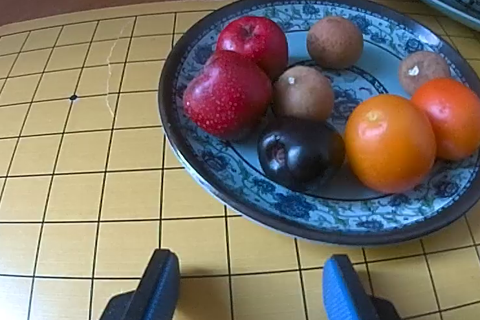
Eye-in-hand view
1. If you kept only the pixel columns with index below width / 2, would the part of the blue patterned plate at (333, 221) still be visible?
no
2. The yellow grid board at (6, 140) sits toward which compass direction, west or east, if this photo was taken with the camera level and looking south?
east
